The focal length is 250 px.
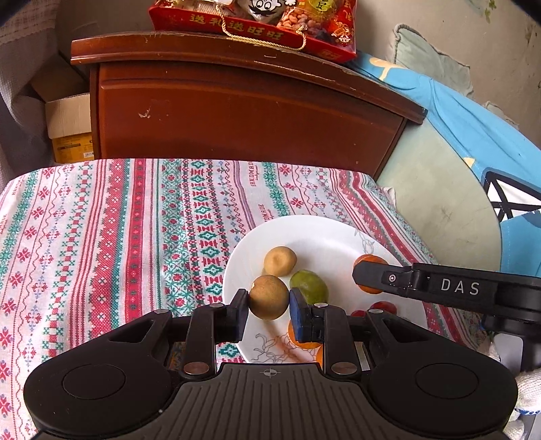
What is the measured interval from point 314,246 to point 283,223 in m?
0.04

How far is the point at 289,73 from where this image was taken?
24.0 centimetres

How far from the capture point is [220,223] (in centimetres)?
24.6

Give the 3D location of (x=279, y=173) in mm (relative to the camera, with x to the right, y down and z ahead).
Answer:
(10, -81, 332)

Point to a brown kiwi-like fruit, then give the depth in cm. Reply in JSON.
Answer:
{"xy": [268, 297], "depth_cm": 14.3}

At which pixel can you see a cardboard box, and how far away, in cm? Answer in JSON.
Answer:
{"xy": [68, 125], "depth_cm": 29.8}

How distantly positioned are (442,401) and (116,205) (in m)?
0.29

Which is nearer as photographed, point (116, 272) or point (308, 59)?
point (116, 272)

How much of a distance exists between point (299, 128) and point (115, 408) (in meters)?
0.34

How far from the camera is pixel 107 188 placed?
234mm

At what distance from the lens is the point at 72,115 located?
29.1 cm

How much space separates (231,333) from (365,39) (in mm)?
802

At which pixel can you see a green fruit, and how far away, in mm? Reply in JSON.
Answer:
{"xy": [309, 287], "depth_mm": 194}

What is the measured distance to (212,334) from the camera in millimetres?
80

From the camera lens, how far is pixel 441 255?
12.28 inches

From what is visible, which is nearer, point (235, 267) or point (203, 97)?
point (235, 267)

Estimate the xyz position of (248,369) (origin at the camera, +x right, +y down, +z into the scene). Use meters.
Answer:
(-0.006, 0.036, 0.061)

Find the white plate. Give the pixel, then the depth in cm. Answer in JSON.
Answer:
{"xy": [324, 237], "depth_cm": 27.0}

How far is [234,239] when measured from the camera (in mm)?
240

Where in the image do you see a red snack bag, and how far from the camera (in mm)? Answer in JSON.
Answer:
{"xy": [264, 20], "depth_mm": 333}

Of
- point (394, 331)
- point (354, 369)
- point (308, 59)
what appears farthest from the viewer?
point (308, 59)

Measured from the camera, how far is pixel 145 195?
24.6 centimetres

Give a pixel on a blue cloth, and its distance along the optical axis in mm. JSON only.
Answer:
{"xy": [473, 135], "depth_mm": 243}
